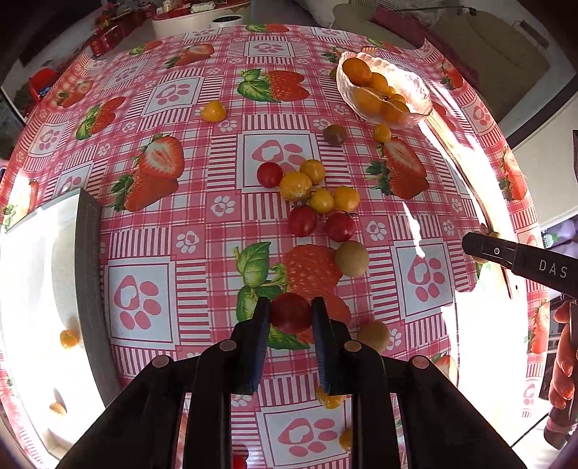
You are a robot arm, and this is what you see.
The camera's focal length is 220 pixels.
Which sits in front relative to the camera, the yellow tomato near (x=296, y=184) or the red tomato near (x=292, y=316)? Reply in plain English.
Depth-wise, of the yellow tomato near (x=296, y=184) and the red tomato near (x=292, y=316), the nearer is the red tomato.
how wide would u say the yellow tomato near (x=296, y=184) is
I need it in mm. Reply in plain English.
A gripper closing on the yellow tomato near (x=296, y=184) needs an opening of about 24 mm.
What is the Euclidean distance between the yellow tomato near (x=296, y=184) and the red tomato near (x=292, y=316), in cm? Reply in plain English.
The yellow tomato near (x=296, y=184) and the red tomato near (x=292, y=316) sit about 9.8 cm from each other.
